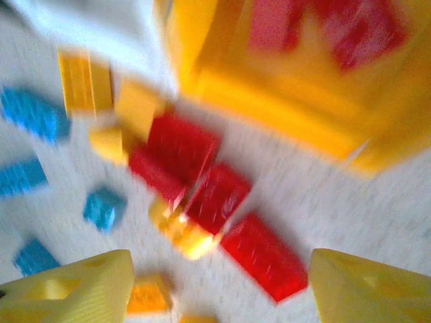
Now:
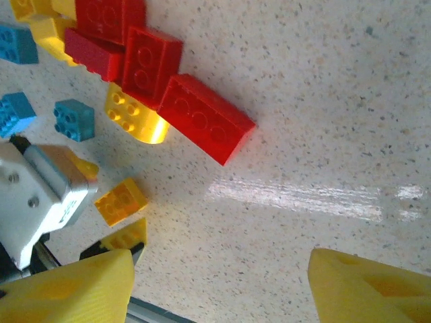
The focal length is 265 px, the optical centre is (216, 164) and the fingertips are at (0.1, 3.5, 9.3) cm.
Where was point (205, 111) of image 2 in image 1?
[270, 260]
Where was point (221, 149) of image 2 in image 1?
[278, 293]
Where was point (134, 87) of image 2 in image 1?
[195, 214]
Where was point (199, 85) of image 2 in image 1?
[269, 238]
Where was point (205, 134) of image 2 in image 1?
[265, 276]
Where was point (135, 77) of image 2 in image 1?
[201, 208]
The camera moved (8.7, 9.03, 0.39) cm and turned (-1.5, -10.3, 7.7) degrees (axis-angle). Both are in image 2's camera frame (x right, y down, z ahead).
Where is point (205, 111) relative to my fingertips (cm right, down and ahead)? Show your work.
Same point in image 1: (270, 260)
Lens distortion: small
With the camera's turn undone = (270, 260) rotated by (1.5, 10.3, -7.7) degrees = (334, 246)
Disparity in y = 246 - 111 = 135 px
Pixels from centre = 246 - 164 = 82 px
Depth = (focal length * move down - pixels from centre * move ahead) / disparity = (265 * 9.03 - 82 * 0.39) / 135 = (2392.95 - 31.98) / 135 = 2360.97 / 135 = 17.5 cm
Right of the camera = (x - centre x) * depth / focal length = (205 - 216) * 17.5 / 265 = -0.7 cm
Down from the camera = (y - centre y) * depth / focal length = (111 - 164) * 17.5 / 265 = -3.5 cm
Offset = (right, down, depth) - fingertips = (-0.7, -3.5, 17.5) - (0.1, 3.5, 9.3) = (-0.8, -7.0, 8.2) cm
Would the fingertips close on that exact spot? no
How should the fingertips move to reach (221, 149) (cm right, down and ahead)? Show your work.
Same point in image 1: (278, 293)
Lens distortion: small
With the camera's turn undone = (278, 293) rotated by (1.5, 10.3, -7.7) degrees = (348, 280)
Disparity in y = 280 - 149 = 131 px
Pixels from centre = 280 - 164 = 116 px
Depth = (focal length * move down - pixels from centre * move ahead) / disparity = (265 * 9.03 - 116 * 0.39) / 131 = (2392.95 - 45.24) / 131 = 2347.71 / 131 = 17.9 cm
Right of the camera = (x - centre x) * depth / focal length = (221 - 216) * 17.9 / 265 = 0.3 cm
Down from the camera = (y - centre y) * depth / focal length = (149 - 164) * 17.9 / 265 = -1.0 cm
Offset = (right, down, depth) - fingertips = (0.3, -1.0, 17.9) - (0.1, 3.5, 9.3) = (0.2, -4.5, 8.6) cm
Would the fingertips close on that exact spot? no
